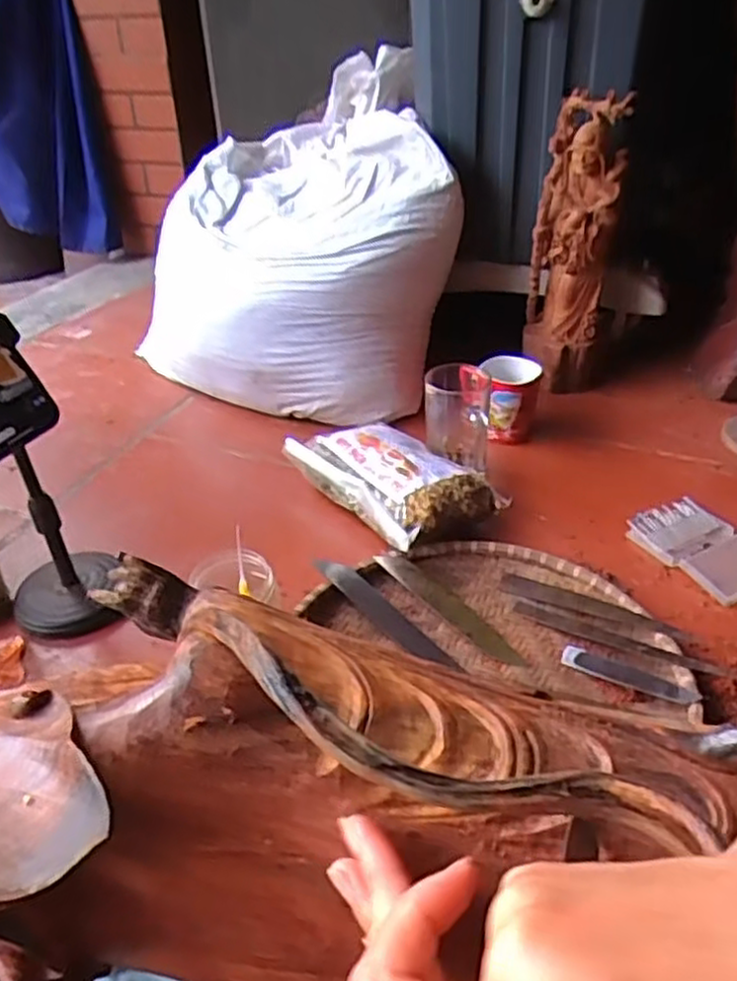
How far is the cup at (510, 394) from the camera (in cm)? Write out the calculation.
Edges: (509, 354), (509, 444)
Real span ≈ 11.5 cm
Apparent span = 444 - 354 = 90 px
Focal length ≈ 740 px
Distance = focal length × real span / apparent span = 740 × 11.5 / 90 = 94.6 cm
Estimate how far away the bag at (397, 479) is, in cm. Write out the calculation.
Edges: (286, 438), (459, 528)
Real span ≈ 22.1 cm
Apparent span = √((459 - 286)² + (528 - 438)²) = 195 px
Distance = focal length × real span / apparent span = 740 × 22.1 / 195 = 83.9 cm
